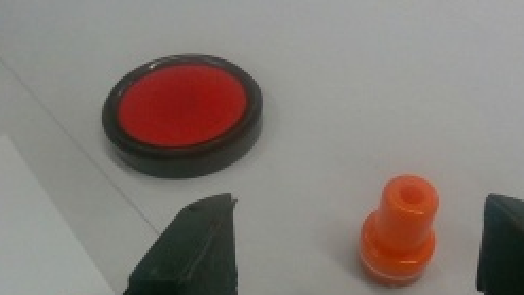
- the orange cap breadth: 2.4cm
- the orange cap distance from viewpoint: 15.0cm
